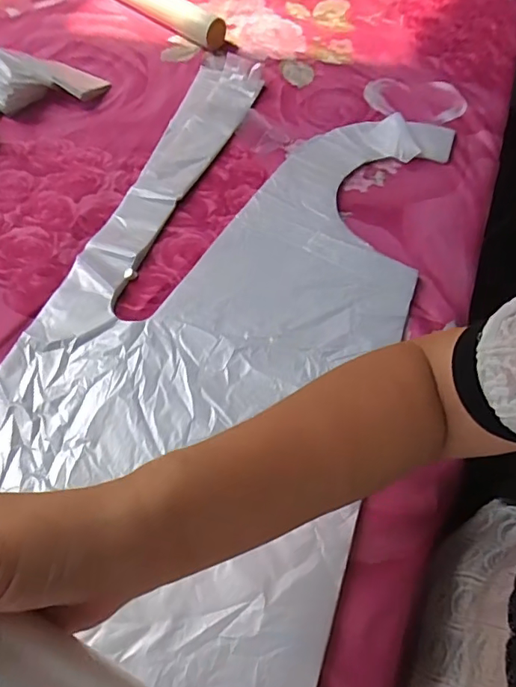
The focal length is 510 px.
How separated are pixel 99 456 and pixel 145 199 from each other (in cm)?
28.3

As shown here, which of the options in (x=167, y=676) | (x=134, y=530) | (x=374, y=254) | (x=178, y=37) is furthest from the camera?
(x=178, y=37)

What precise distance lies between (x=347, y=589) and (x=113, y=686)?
0.20m

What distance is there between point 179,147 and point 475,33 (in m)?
0.51

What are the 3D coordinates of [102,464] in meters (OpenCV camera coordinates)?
(-0.119, 0.093, 0.366)

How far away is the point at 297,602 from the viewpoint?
1.056 ft

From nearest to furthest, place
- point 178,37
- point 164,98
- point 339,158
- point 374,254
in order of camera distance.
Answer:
point 374,254 → point 339,158 → point 164,98 → point 178,37

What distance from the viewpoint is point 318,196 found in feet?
1.81

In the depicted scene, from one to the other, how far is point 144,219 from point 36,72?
25.4 cm

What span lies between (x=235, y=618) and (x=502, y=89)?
71.6 centimetres

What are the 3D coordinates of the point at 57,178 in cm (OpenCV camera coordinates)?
(-21.9, -17.3, 54.3)

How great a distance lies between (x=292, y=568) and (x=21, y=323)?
0.30 m

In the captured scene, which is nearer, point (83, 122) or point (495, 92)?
point (83, 122)

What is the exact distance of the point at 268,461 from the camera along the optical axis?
0.768ft

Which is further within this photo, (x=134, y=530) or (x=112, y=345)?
(x=112, y=345)

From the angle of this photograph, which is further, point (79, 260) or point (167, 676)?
point (79, 260)

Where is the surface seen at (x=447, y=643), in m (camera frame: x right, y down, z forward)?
(0.131, 0.215, 0.353)

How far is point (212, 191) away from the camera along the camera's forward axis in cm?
55.6

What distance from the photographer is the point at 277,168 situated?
1.919 feet

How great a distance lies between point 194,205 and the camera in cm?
54.2

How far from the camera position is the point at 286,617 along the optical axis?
316mm

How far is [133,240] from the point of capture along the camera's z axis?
0.49m

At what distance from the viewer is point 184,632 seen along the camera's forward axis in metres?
0.31
